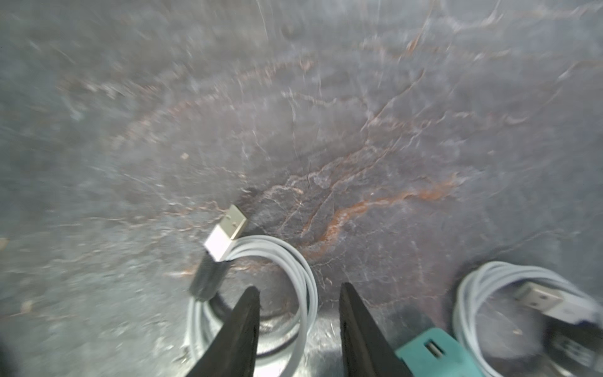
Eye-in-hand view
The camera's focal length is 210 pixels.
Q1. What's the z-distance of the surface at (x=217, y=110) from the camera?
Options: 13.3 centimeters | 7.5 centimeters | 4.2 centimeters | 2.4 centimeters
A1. 13.3 centimeters

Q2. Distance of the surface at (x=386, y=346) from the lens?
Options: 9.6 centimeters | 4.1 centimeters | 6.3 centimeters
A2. 6.3 centimeters

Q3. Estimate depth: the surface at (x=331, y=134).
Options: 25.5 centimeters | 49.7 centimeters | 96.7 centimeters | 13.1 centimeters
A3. 13.1 centimeters

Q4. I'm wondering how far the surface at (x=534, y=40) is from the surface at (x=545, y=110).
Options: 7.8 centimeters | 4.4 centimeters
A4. 4.4 centimeters

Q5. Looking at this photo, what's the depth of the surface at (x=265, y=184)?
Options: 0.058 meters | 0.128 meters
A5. 0.128 meters

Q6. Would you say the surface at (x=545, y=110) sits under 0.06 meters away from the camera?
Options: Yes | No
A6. No

